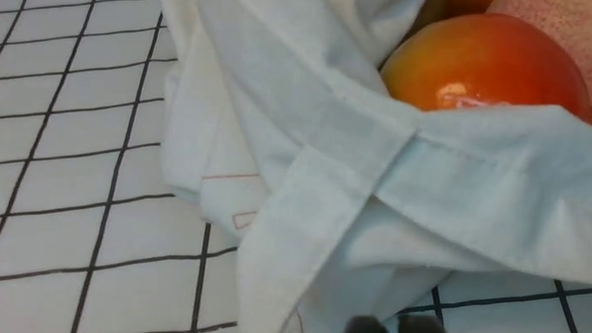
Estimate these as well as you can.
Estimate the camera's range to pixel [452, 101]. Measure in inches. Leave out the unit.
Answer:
8.5
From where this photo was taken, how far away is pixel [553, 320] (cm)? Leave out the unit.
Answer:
27.2
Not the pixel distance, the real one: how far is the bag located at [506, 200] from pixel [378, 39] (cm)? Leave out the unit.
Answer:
8.3
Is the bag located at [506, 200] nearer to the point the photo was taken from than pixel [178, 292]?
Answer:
yep
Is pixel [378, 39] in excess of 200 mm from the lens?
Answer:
yep
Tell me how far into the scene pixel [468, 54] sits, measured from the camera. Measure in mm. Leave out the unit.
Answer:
222
